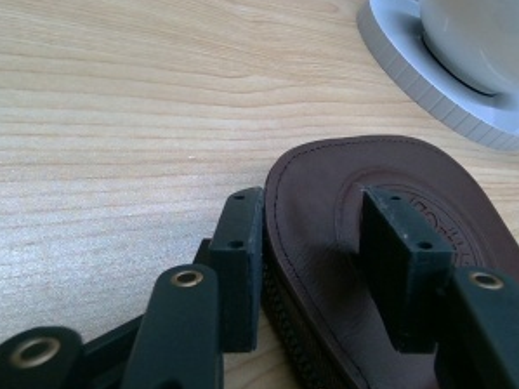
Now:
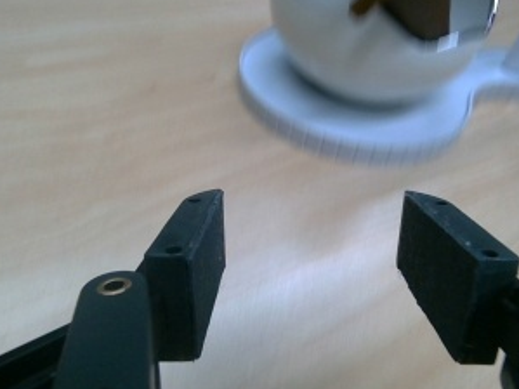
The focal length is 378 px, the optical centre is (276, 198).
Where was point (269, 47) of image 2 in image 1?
[392, 2]
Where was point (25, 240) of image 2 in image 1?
[191, 73]
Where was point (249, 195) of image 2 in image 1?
[375, 118]
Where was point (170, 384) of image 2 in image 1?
hidden
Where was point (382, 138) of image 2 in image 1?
[482, 115]
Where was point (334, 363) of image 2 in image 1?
hidden
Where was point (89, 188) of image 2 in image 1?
[242, 53]
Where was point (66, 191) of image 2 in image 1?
[222, 47]
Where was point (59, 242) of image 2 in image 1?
[222, 88]
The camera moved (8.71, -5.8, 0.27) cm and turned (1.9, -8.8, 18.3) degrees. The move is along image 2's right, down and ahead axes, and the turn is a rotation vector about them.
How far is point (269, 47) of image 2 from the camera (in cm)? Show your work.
In image 1: (392, 2)
Lens distortion: small
Without the rotation = (392, 2) rotated by (-1.9, 8.8, -18.3) degrees = (386, -28)
Parallax in x = 386 − 269 = 117 px
Pixels from centre = 386 − 276 = 110 px
Depth = (focal length × move right − pixels from centre × move ahead) ÷ parallax = (378 × 8.71 − 110 × 0.27) ÷ 117 = (3292.38 − 29.7) ÷ 117 = 3262.68 ÷ 117 = 27.9 cm
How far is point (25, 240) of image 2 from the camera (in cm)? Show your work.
In image 1: (191, 73)
Lens distortion: small
Without the rotation = (191, 73) rotated by (-1.9, 8.8, -18.3) degrees = (219, 113)
Parallax in x = 219 − 25 = 194 px
Pixels from centre = 219 − 276 = -57 px
Depth = (focal length × move right − pixels from centre × move ahead) ÷ parallax = (378 × 8.71 − (-57) × 0.27) ÷ 194 = (3292.38 − (-15.39)) ÷ 194 = 3307.77 ÷ 194 = 17.1 cm
